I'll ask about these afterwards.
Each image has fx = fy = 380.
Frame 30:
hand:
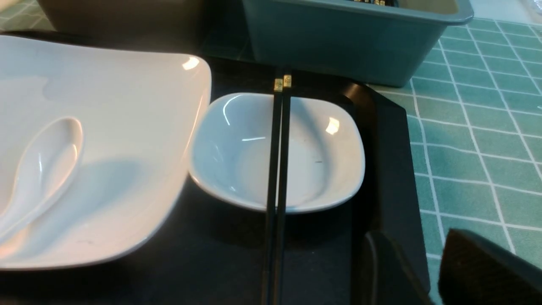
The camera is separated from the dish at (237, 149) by 30.8 centimeters.
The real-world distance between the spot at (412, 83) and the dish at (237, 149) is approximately 22.6 centimeters.
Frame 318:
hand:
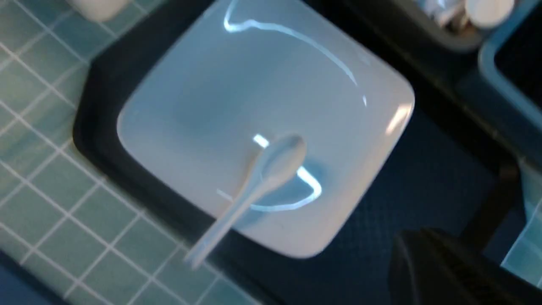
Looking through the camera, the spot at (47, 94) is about 36.3 centimeters away.
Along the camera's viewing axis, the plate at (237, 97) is 39.0 centimeters out.
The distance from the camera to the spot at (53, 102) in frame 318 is 36.4 centimeters.
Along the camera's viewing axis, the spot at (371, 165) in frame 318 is 39.3 centimeters out.
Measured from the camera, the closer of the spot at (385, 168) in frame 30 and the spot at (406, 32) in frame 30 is the spot at (385, 168) in frame 30.
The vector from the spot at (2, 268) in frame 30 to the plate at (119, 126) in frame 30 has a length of 14.3 centimeters.
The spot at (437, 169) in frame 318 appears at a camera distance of 42.8 centimeters.
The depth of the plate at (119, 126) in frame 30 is 31.6 centimeters.
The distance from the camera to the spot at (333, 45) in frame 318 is 40.8 centimeters.
